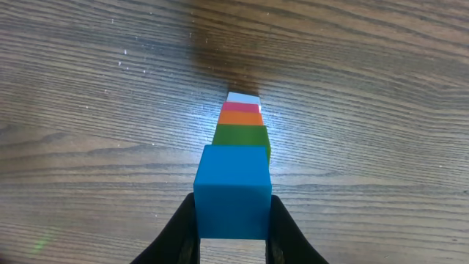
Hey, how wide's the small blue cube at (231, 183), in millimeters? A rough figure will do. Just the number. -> 25
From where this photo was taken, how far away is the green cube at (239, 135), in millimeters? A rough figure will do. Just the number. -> 110
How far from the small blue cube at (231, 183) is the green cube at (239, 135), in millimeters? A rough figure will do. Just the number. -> 36
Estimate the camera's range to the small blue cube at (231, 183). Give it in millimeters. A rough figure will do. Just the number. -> 78
